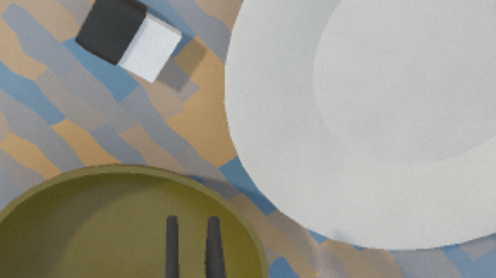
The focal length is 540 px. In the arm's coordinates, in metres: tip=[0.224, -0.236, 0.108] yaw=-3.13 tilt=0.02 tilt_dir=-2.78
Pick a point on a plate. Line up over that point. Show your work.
Plate: at (435, 40)
Going straight down, the gripper lands at: (181, 120)
Error right in the picture ≈ 0.102 m
Error up in the picture ≈ 0.042 m
Picture right, in the arm's axes = (cos(yaw), sin(yaw)) = (cos(-3.13), sin(-3.13)) = (-1.000, -0.012)
Picture up, in the arm's axes = (-sin(yaw), cos(yaw)) = (0.012, -1.000)
Move = error right · picture right + error up · picture up = 0.102 · (-1.000, -0.012) + 0.042 · (0.012, -1.000) = (-0.101, -0.043) m
Target = tip + move = (0.224, -0.236) + (-0.101, -0.043) = (0.123, -0.279) m
Length of the move = √((-0.101)² + (-0.043)²) = 0.110 m
Lined up already (within 0.02 m)? 0.110 ≥ 0.02, so no
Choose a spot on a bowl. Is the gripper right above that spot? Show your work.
Bowl: at (108, 270)
Going straight down, the gripper lands at: (181, 120)
Error right in the picture ≈ -0.035 m
Error up in the picture ≈ -0.087 m
Picture right, in the arm's axes = (cos(yaw), sin(yaw)) = (cos(-3.13), sin(-3.13)) = (-1.000, -0.012)
Picture up, in the arm's axes = (-sin(yaw), cos(yaw)) = (0.012, -1.000)
Move = error right · picture right + error up · picture up = -0.035 · (-1.000, -0.012) + (-0.087) · (0.012, -1.000) = (0.034, 0.087) m
Target = tip + move = (0.224, -0.236) + (0.034, 0.087) = (0.258, -0.149) m
Length of the move = √(0.034² + 0.087²) = 0.093 m
Lined up (within 0.02 m)? 0.093 ≥ 0.02, so no
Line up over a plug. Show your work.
Plug: at (127, 35)
Going straight down, the gripper lands at: (181, 120)
Error right in the picture ≈ -0.023 m
Error up in the picture ≈ 0.045 m
Picture right, in the arm's axes = (cos(yaw), sin(yaw)) = (cos(-3.13), sin(-3.13)) = (-1.000, -0.012)
Picture up, in the arm's axes = (-sin(yaw), cos(yaw)) = (0.012, -1.000)
Move = error right · picture right + error up · picture up = -0.023 · (-1.000, -0.012) + 0.045 · (0.012, -1.000) = (0.024, -0.045) m
Target = tip + move = (0.224, -0.236) + (0.024, -0.045) = (0.248, -0.281) m
Length of the move = √(0.024² + (-0.045)²) = 0.051 m
Lined up already (within 0.02 m)? 0.051 ≥ 0.02, so no
